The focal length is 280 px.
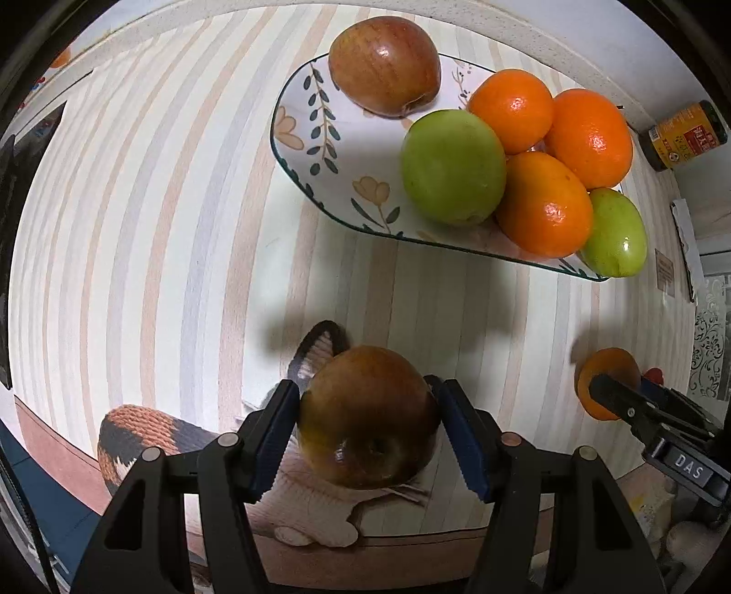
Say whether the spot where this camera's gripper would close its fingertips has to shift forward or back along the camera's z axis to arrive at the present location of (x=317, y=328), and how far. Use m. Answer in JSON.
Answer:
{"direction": "forward", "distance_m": 0.020}

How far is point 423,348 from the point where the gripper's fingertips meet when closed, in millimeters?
43

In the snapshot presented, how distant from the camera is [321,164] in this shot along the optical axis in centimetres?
13.8

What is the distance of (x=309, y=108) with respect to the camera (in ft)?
0.442

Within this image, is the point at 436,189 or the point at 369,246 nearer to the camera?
the point at 436,189

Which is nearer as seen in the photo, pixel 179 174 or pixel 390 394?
pixel 390 394

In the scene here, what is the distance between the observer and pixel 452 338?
0.159m

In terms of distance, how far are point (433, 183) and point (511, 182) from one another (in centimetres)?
4.6

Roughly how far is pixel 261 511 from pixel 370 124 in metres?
0.262

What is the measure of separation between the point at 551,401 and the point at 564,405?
0.018 metres

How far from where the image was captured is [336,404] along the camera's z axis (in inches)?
3.57

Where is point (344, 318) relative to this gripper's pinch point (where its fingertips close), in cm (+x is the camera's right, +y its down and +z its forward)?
(-1.3, -3.0, 2.2)

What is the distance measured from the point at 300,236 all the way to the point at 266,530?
0.655ft

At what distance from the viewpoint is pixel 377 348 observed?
11.1 centimetres

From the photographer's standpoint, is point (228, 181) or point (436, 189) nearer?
point (436, 189)

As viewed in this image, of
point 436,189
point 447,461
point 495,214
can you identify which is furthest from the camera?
point 447,461

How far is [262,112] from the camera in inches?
5.84

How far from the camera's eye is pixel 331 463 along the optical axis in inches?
3.46

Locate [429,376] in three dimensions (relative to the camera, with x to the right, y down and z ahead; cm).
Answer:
(3.5, 3.8, 15.4)

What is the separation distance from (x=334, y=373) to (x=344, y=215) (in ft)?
0.240

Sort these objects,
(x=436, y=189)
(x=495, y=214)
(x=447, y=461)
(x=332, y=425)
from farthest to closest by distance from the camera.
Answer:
(x=447, y=461)
(x=495, y=214)
(x=436, y=189)
(x=332, y=425)

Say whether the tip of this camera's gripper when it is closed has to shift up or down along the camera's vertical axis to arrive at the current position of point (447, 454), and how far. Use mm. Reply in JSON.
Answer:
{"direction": "down", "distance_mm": 58}

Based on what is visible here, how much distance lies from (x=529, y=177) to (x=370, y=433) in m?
0.135

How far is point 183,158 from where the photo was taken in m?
0.142

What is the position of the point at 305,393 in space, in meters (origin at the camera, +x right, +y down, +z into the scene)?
(-0.024, 0.032, 0.104)

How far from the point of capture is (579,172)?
127mm

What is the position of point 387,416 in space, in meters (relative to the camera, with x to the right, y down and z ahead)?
(0.007, 0.036, 0.089)
